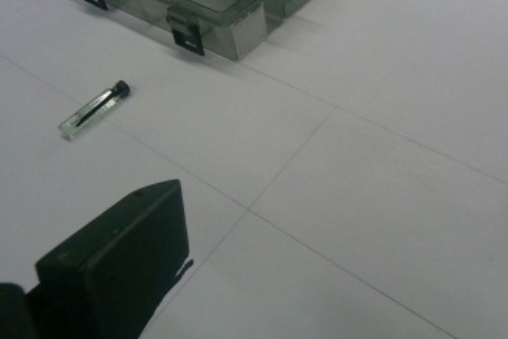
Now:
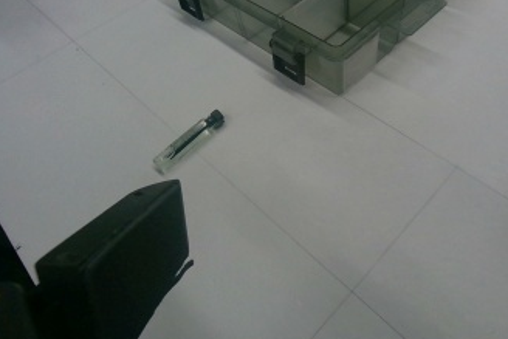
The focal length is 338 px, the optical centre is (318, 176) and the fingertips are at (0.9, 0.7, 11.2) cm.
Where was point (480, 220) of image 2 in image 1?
[356, 143]
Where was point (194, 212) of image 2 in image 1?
[102, 167]
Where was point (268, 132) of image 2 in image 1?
[172, 96]
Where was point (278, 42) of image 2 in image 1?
[173, 17]
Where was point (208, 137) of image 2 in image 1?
[114, 106]
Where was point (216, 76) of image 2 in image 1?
[121, 56]
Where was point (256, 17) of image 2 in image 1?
out of view
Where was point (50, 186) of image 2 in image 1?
out of view
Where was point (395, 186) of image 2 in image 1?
[285, 126]
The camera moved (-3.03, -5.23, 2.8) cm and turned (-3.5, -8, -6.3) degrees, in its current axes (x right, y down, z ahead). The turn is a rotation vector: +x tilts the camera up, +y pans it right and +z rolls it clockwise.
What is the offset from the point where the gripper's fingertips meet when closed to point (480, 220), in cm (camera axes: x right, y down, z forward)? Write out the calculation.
Same point in image 1: (356, 143)
Lens distortion: small
Without the rotation = (356, 143) rotated by (3.5, 8, 6.3) degrees = (410, 128)
Disparity in y = 128 − 220 = -92 px
Pixels from centre = 128 − 176 = -48 px
Depth = (focal length × move down − pixels from centre × move ahead) / disparity = (338 × (-5.23) − (-48) × 2.8) / (-92) = (-1767.74 − (-134.4)) / (-92) = -1633.34 / (-92) = 17.8 cm
Right of the camera = (x − centre x) × depth / focal length = (480 − 318) × 17.8 / 338 = 8.5 cm
Down from the camera = (y − centre y) × depth / focal length = (220 − 176) × 17.8 / 338 = 2.3 cm
Offset = (right, down, depth) − fingertips = (8.5, 2.3, 17.8) − (0.9, 0.7, 11.2) = (7.6, 1.6, 6.6) cm
Is that point where the fingertips would close? no
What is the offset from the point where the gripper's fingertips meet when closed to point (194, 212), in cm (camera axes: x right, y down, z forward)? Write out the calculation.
Same point in image 1: (102, 167)
Lens distortion: small
Without the rotation = (102, 167) rotated by (3.5, 8, 6.3) degrees = (166, 128)
Disparity in y = 128 − 212 = -84 px
Pixels from centre = 128 − 176 = -48 px
Depth = (focal length × move down − pixels from centre × move ahead) / disparity = (338 × (-5.23) − (-48) × 2.8) / (-84) = (-1767.74 − (-134.4)) / (-84) = -1633.34 / (-84) = 19.4 cm
Right of the camera = (x − centre x) × depth / focal length = (194 − 318) × 19.4 / 338 = -7.1 cm
Down from the camera = (y − centre y) × depth / focal length = (212 − 176) × 19.4 / 338 = 2.1 cm
Offset = (right, down, depth) − fingertips = (-7.1, 2.1, 19.4) − (0.9, 0.7, 11.2) = (-8.0, 1.4, 8.2) cm
Is that point where the fingertips would close? no
